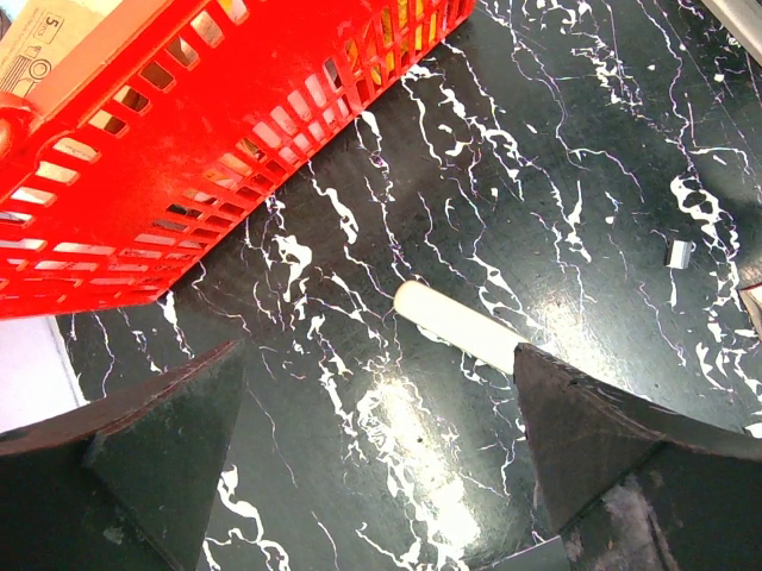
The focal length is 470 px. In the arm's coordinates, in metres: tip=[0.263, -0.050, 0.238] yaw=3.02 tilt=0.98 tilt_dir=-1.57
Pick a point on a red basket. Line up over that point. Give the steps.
Red basket: at (188, 106)
Where the gripper would land: (427, 345)
Error right in the picture ≈ -0.112 m
Error up in the picture ≈ 0.121 m
Picture right, in the arm's axes = (cos(yaw), sin(yaw)) = (cos(3.02), sin(3.02)) = (-0.993, 0.121)
Picture up, in the arm's axes = (-sin(yaw), cos(yaw)) = (-0.121, -0.993)
Move = error right × picture right + error up × picture up = -0.112 × (-0.993, 0.121) + 0.121 × (-0.121, -0.993) = (0.097, -0.134) m
New position = tip + move = (0.263, -0.050) + (0.097, -0.134) = (0.360, -0.184) m
Length of the move = √(0.097² + (-0.134)²) = 0.165 m
Lined up before the move (within 0.02 m)? 0.165 ≥ 0.02, so no
